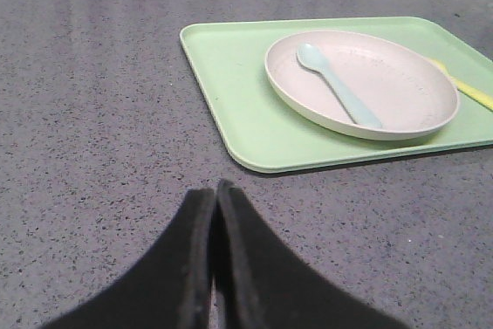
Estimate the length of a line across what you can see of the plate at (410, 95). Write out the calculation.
True size: about 19.2 cm
Edge pixels: (264, 63), (458, 108)
Size in pixels = sqrt((458 - 264)^2 + (108 - 63)^2) = 199 px
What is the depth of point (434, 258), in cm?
30.8
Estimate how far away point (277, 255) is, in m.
0.082
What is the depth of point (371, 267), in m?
0.297
